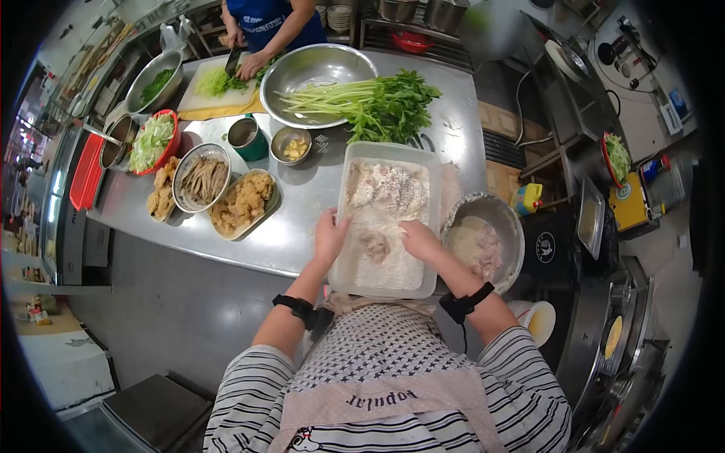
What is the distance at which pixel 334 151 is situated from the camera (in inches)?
25.93

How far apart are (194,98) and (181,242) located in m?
0.555

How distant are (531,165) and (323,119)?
5.199ft

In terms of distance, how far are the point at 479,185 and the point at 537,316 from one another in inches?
41.24

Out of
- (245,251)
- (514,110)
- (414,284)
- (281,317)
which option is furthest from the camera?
(514,110)

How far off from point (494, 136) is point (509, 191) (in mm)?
464

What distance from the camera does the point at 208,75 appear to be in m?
0.663

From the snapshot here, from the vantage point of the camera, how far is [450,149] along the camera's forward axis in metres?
0.681

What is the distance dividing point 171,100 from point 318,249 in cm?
87.8

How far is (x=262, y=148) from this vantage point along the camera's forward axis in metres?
0.643

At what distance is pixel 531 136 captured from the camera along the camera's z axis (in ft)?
5.322

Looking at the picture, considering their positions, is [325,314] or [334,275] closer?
[325,314]

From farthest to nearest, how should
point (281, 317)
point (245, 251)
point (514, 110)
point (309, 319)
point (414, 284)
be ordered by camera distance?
point (514, 110) > point (245, 251) > point (414, 284) > point (309, 319) > point (281, 317)

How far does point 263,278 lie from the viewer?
1.311 m

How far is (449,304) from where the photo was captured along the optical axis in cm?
42.9

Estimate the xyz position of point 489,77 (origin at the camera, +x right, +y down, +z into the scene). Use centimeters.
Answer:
(116.1, -119.9, 146.1)

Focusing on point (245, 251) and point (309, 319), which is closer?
point (309, 319)

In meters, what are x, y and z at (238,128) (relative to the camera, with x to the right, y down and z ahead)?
(-0.317, -0.247, 0.553)

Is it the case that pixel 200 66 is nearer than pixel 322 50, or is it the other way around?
pixel 322 50

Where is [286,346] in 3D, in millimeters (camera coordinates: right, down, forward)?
(-113, 219, 342)

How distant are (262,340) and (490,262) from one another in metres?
0.623

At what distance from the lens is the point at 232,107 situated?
66.5 cm

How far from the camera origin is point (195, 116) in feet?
2.203
